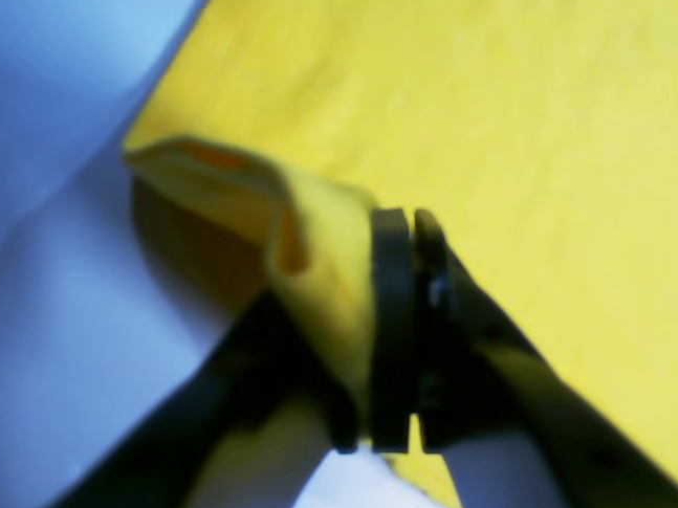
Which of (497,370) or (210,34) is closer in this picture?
(497,370)

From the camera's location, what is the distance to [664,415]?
22.9 cm

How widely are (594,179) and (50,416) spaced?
0.702 ft

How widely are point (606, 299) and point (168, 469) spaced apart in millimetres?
209

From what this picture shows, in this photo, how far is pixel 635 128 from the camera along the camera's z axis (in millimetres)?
243

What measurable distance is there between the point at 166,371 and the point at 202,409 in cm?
11.0

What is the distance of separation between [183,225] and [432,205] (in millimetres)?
87

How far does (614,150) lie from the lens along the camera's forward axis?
0.780ft

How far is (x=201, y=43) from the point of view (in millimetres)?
191

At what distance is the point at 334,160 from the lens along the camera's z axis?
199 mm

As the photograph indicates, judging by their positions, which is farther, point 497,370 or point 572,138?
point 572,138

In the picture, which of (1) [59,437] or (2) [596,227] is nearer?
(1) [59,437]

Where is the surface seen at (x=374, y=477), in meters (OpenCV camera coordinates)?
(0.012, 0.074, 0.189)

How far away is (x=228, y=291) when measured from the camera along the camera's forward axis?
0.183m

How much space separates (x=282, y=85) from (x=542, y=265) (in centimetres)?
11.9

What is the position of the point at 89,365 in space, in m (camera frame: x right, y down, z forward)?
(-0.071, 0.032, 0.169)

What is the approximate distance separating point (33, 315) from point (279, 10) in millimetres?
126

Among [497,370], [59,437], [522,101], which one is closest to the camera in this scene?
[497,370]

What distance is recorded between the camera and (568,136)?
23.1cm

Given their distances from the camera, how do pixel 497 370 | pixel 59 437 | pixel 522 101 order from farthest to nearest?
pixel 522 101, pixel 59 437, pixel 497 370

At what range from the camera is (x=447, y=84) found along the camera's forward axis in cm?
21.7

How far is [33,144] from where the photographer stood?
0.567 feet

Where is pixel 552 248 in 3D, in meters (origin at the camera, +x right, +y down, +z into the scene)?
(0.086, -0.002, 0.222)
